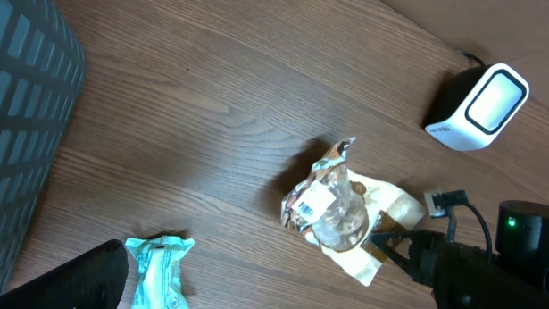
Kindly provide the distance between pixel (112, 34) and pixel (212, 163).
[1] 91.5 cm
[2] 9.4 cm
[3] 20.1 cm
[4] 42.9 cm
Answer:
3
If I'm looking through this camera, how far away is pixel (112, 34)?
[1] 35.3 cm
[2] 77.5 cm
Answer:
1
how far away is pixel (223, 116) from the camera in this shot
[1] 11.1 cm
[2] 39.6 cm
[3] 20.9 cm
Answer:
2
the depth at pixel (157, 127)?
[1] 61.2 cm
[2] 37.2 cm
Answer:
2
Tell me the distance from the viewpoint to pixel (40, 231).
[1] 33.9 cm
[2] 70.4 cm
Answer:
1
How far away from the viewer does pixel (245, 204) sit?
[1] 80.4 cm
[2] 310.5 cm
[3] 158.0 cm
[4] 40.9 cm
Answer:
4
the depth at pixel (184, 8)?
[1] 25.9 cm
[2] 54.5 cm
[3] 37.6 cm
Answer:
3
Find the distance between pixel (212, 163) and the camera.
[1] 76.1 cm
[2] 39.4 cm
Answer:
2
